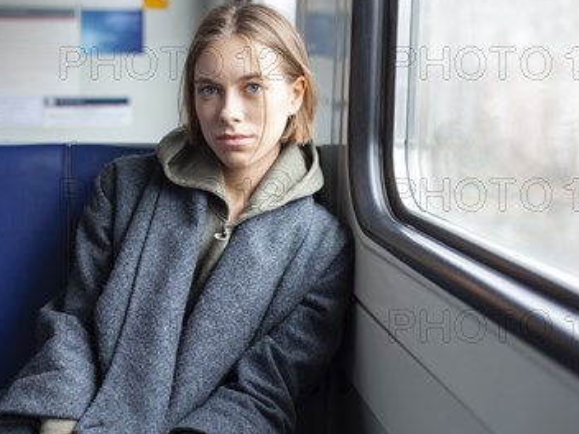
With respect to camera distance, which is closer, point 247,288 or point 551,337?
point 551,337

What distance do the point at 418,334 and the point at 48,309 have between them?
2.28ft

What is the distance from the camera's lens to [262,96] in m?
1.55

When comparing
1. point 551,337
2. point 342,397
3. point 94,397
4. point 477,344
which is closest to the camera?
point 551,337

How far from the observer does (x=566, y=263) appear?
107cm

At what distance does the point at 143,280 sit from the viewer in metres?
1.51

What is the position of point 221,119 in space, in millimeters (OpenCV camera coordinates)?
(-121, -173, 1532)

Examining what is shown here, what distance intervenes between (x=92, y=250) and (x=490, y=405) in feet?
2.80

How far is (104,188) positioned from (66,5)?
6.35 ft

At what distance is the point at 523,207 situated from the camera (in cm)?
125

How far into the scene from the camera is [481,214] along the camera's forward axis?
1.38 metres

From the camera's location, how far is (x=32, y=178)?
1752mm

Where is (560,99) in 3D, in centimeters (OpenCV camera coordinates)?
(36, -16, 119)

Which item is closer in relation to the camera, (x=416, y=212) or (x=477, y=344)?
(x=477, y=344)

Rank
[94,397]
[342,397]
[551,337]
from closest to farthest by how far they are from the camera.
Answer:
[551,337], [94,397], [342,397]

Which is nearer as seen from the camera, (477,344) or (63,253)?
(477,344)

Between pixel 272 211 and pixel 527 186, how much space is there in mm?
493

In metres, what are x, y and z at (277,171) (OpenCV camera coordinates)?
(-0.02, -0.08, 1.61)

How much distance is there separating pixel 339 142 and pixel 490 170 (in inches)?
18.1

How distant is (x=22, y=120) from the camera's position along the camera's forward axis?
11.0 feet

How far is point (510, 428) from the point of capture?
0.95 metres

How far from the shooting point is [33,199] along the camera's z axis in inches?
68.9

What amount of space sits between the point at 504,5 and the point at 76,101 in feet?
7.66
